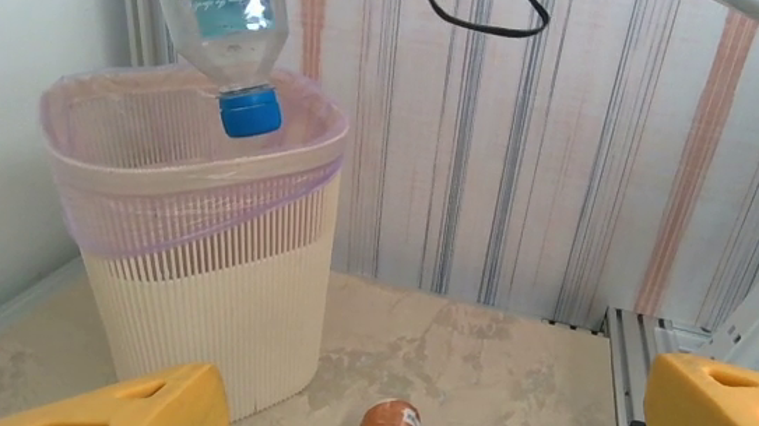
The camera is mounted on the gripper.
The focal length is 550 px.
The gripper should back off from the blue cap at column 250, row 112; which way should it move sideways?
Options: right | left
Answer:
right
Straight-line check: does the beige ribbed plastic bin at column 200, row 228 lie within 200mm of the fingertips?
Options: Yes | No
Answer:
No
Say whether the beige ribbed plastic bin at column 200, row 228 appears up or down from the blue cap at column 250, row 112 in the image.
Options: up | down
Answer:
down
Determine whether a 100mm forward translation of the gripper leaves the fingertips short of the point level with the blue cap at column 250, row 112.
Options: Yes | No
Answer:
Yes
